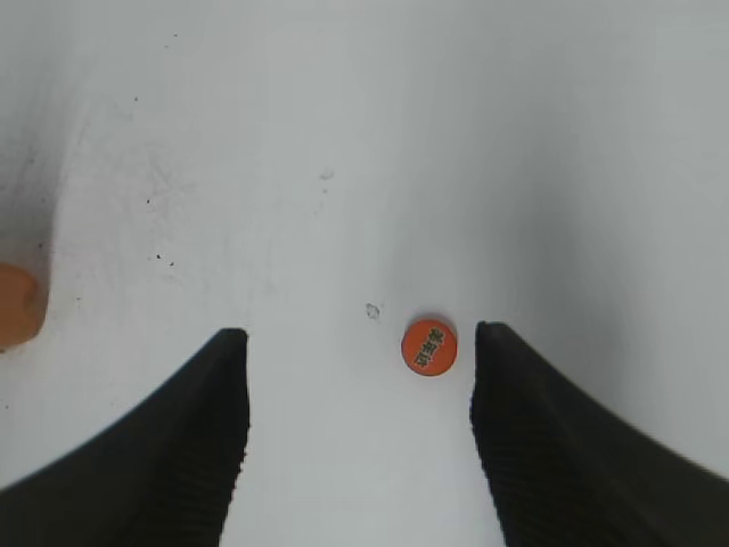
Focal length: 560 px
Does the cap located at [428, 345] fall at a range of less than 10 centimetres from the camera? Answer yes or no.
No.

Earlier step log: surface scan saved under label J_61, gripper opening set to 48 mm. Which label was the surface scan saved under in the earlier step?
J_61

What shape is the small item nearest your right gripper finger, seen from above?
Round, like a disc

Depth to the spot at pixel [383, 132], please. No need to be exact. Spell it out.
Thirty-two centimetres.

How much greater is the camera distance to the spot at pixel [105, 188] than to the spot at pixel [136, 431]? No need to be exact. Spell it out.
Twenty-six centimetres.

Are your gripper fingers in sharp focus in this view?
No, they look blurry

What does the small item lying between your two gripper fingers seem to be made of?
It seems to be made of plastic.

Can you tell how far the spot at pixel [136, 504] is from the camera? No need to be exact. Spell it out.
Six centimetres.

